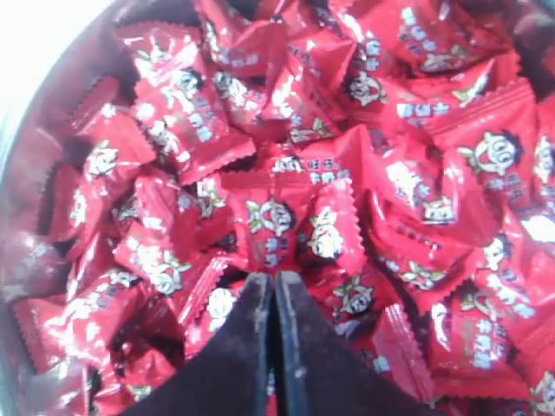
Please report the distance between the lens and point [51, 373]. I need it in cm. 17.4 centimeters.
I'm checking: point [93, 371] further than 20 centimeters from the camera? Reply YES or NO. NO.
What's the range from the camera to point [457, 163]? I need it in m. Close to 0.123 meters.
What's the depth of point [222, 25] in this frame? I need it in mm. Roughly 138 millimeters.
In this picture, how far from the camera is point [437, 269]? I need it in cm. 12.8 centimeters, roughly.
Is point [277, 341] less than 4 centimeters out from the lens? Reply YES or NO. NO.
